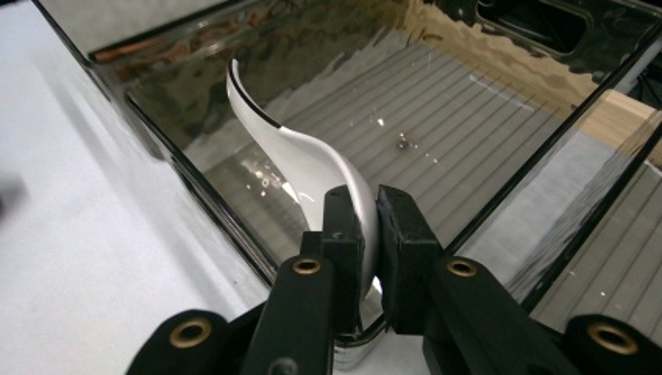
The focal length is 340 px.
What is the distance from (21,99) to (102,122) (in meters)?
0.081

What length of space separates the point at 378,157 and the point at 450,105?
0.254 feet

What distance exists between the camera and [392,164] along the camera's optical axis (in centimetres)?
22.6

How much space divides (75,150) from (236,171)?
0.121 metres

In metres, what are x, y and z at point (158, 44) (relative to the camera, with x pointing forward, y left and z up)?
(0.179, 0.091, 0.076)

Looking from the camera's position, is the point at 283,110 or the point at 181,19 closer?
the point at 283,110

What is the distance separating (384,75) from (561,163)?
5.65 inches

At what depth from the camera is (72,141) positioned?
0.804 feet

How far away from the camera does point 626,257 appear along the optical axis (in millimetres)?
185

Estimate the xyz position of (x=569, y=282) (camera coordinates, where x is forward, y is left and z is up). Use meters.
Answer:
(0.178, -0.126, -0.050)

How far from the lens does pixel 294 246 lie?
0.632 feet

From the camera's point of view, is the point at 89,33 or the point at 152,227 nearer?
the point at 152,227

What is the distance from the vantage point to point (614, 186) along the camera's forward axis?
0.126m

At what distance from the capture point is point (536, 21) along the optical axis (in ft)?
0.801

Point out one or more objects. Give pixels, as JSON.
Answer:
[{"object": "white spoon", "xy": [313, 166]}]

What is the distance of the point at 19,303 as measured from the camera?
0.179 m

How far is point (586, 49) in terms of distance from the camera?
0.755 ft
